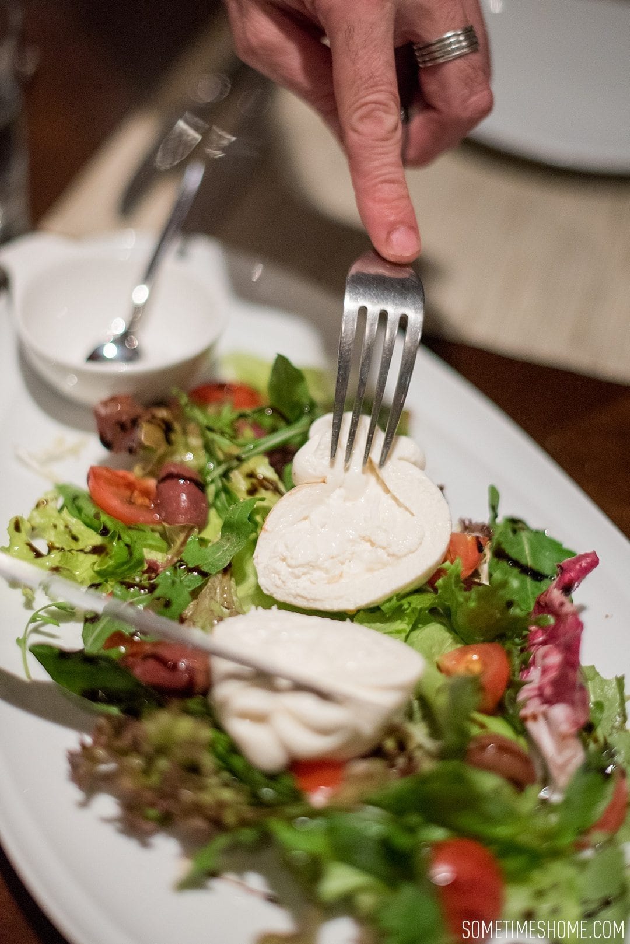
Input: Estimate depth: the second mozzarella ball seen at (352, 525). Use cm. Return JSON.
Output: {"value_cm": 36.0}
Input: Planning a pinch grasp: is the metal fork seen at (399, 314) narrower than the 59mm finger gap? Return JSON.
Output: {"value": true}
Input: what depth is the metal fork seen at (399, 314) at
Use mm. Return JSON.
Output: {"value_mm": 365}
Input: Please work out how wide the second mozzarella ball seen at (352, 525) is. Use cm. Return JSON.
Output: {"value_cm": 6.3}
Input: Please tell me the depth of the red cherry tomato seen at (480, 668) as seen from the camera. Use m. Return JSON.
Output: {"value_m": 0.337}
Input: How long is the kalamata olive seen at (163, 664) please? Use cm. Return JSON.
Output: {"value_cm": 3.1}
